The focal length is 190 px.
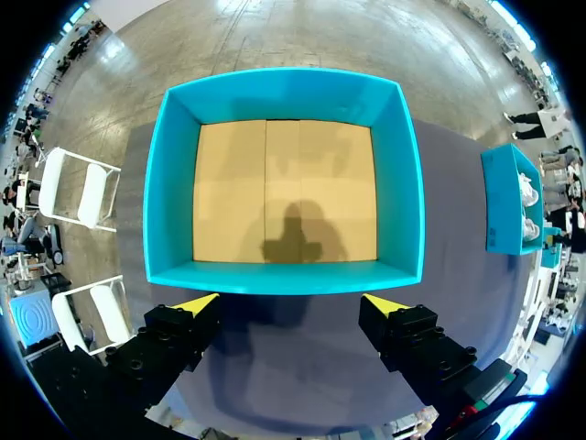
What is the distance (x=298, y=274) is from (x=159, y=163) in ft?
0.867

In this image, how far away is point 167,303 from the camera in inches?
13.62

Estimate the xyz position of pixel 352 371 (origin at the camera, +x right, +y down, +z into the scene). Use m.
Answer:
(0.144, 0.349, 0.346)

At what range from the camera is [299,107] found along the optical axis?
0.304 metres

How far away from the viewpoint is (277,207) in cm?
34.2

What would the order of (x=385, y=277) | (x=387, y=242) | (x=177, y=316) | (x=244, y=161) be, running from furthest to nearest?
(x=244, y=161), (x=387, y=242), (x=385, y=277), (x=177, y=316)

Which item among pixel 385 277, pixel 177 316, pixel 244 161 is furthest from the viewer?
pixel 244 161

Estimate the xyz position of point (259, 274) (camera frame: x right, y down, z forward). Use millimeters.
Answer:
(-45, 71, 266)

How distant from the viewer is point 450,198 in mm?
348

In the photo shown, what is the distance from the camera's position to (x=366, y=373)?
0.346 m

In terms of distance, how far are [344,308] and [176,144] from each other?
1.415ft

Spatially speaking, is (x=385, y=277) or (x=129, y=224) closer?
(x=385, y=277)

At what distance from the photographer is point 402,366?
0.171 ft

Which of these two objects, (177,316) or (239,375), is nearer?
(177,316)

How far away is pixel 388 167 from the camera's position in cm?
28.7

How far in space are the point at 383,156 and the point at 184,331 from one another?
1.174ft

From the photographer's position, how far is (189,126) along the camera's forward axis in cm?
29.6

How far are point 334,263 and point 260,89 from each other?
1.053 feet

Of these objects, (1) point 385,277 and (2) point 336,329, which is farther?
(2) point 336,329

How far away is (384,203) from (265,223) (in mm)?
213

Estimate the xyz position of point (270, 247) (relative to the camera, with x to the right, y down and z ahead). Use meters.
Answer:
(-0.037, 0.041, 0.341)

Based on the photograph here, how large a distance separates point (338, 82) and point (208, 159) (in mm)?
273

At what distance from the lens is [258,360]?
346 millimetres
